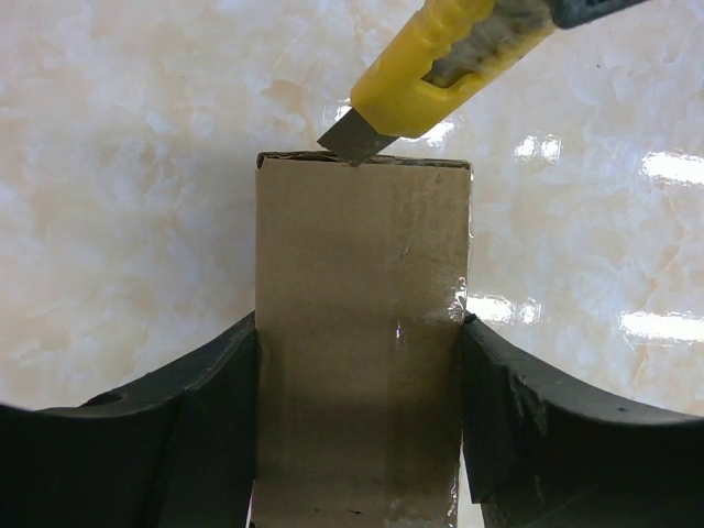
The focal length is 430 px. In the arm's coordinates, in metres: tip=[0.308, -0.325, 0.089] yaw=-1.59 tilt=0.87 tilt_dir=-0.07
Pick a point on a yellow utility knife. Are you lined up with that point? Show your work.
Yellow utility knife: pixel (455, 44)
Spot straight below the gripper: (360, 319)
Gap right in the image ~ 0.014 m
Gap up in the image ~ 0.057 m
Image right, in the arm's axes = (cos(yaw), sin(yaw)) = (cos(-1.59), sin(-1.59)) = (-0.019, -1.000)
Image up, in the arm's axes = (-sin(yaw), cos(yaw)) = (1.000, -0.019)
Move = gap right * image right + gap up * image up = 0.014 * (-0.019, -1.000) + 0.057 * (1.000, -0.019) = (0.057, -0.015) m
New position = tip + move = (0.308, -0.325) + (0.057, -0.015) = (0.365, -0.340) m
Distance to move = sqrt(0.057**2 + (-0.015)**2) = 0.059 m
Lined up (within 0.02 m)? 0.059 >= 0.02, so no
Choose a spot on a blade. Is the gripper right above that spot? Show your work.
Blade: pixel (353, 140)
Spot straight below the gripper: (360, 319)
Gap right in the image ~ -0.003 m
Gap up in the image ~ 0.050 m
Image right, in the arm's axes = (cos(yaw), sin(yaw)) = (cos(-1.59), sin(-1.59)) = (-0.019, -1.000)
Image up, in the arm's axes = (-sin(yaw), cos(yaw)) = (1.000, -0.019)
Move = gap right * image right + gap up * image up = -0.003 * (-0.019, -1.000) + 0.050 * (1.000, -0.019) = (0.050, 0.002) m
New position = tip + move = (0.308, -0.325) + (0.050, 0.002) = (0.358, -0.323) m
Distance to move = sqrt(0.050**2 + 0.002**2) = 0.050 m
Lined up (within 0.02 m)? 0.050 >= 0.02, so no
